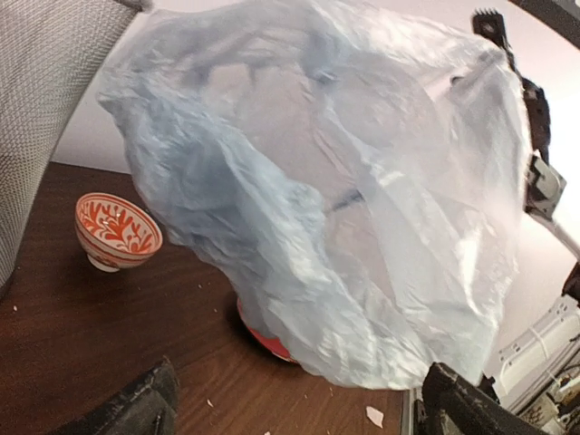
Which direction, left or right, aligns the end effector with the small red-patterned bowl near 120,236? My answer: left.
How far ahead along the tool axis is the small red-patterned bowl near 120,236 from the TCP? The small red-patterned bowl near 120,236 is 0.253 metres ahead.
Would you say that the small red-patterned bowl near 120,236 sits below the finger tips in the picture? No.
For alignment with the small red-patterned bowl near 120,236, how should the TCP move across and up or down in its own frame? It's 0.237 metres to the left and 0.070 metres down in the gripper's frame.
